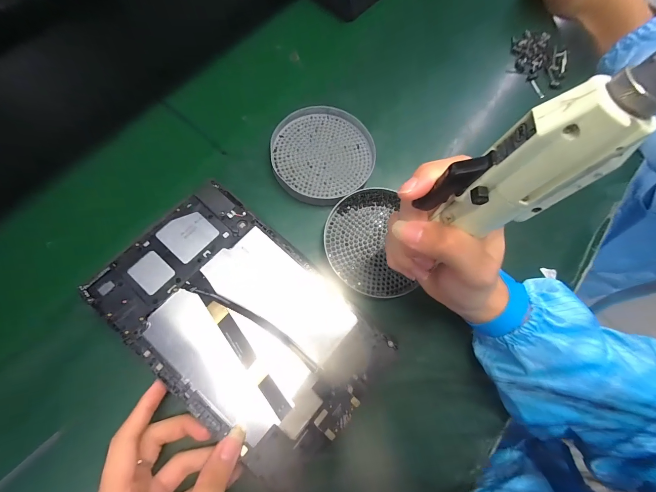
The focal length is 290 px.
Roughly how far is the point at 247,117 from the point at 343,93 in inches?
5.04

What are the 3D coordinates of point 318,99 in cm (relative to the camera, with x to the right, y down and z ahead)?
(-1.2, -18.8, 37.2)

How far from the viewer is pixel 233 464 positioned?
218mm

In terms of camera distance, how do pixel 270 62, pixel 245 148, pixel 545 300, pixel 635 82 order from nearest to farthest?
pixel 635 82, pixel 545 300, pixel 245 148, pixel 270 62

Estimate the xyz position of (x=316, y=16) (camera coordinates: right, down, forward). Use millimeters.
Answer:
(-17, -322, 405)

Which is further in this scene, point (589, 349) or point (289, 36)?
point (289, 36)

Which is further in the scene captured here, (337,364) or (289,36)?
(289,36)

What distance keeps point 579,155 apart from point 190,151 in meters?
0.35

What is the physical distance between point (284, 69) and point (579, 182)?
36.2 centimetres

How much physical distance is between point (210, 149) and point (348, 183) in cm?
16.7

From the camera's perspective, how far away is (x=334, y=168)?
1.063 feet

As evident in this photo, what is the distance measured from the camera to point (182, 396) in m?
0.23

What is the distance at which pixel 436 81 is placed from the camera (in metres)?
0.38

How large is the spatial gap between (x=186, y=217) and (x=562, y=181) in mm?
283

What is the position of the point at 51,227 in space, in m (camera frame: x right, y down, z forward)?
(-0.280, -0.019, 0.293)

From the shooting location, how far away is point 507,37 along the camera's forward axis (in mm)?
416

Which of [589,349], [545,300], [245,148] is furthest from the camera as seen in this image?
[245,148]

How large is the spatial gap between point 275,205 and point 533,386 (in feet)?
0.94

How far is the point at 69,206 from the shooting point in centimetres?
30.3

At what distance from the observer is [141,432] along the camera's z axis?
8.57 inches

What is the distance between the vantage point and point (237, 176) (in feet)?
1.03

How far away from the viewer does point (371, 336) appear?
0.26 m

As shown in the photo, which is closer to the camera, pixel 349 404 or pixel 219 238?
pixel 349 404
